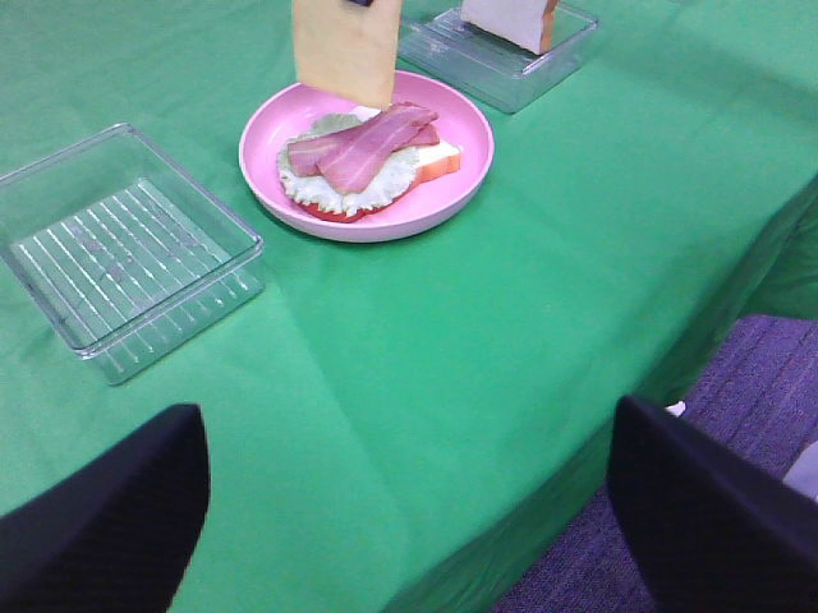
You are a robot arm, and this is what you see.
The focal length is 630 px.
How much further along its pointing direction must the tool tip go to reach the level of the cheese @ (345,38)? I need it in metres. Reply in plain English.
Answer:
The along-axis distance from the fingertips to the cheese @ (345,38) works out to 0.361 m.
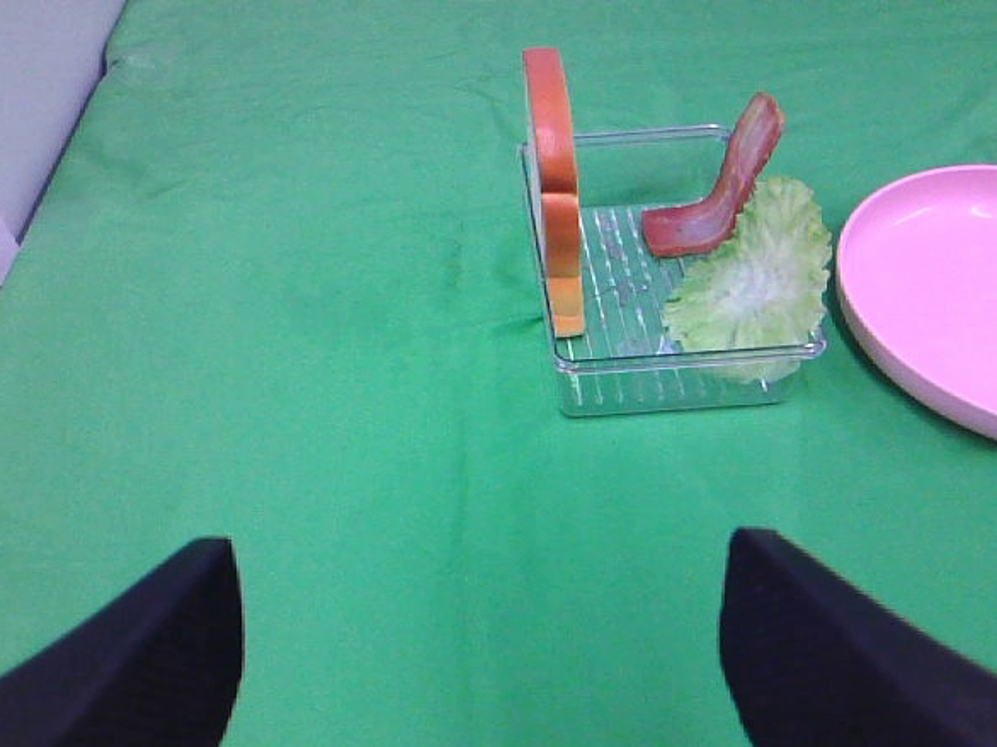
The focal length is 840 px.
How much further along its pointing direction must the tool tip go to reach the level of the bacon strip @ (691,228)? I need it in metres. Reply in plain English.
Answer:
The along-axis distance from the fingertips to the bacon strip @ (691,228) works out to 0.426 m.
